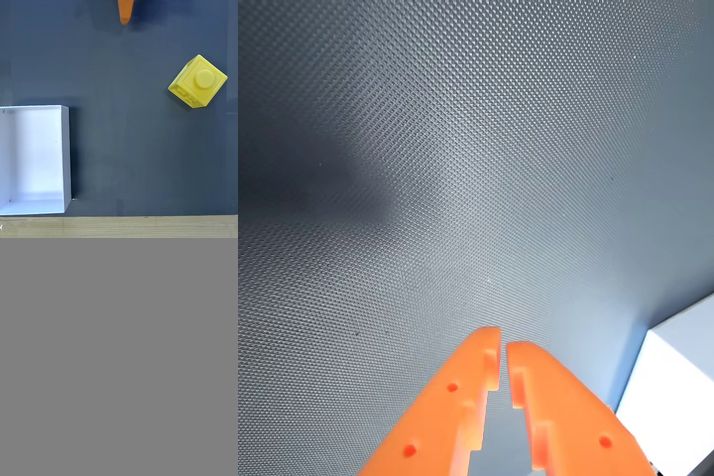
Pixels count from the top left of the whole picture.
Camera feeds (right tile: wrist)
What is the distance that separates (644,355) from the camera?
16.86 inches

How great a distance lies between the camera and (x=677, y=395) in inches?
15.43

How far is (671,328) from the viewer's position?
407 mm

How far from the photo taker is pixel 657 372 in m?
0.415

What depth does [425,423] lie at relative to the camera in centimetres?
9.5

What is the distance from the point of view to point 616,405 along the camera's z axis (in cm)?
49.4

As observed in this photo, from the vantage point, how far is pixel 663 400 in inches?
16.41

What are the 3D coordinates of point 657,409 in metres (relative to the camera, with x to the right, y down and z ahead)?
(0.238, 0.227, 0.435)

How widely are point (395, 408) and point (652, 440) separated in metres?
0.419

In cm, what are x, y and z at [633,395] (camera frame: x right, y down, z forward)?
(22.5, 22.7, 47.7)

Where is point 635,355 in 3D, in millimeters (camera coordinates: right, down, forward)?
(205, 151, 429)

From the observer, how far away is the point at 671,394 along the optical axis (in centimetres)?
40.2

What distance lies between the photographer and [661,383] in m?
0.411
